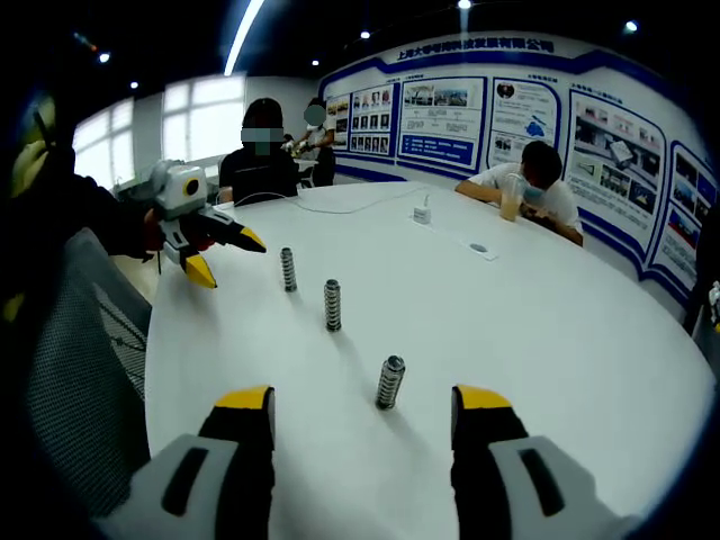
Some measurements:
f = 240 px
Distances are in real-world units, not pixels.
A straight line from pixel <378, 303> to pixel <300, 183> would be 223.4 cm long.
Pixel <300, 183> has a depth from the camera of 219.5 cm.
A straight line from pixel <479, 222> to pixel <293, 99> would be 470.1 cm long.
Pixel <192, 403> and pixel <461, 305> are 32.9 cm apart.
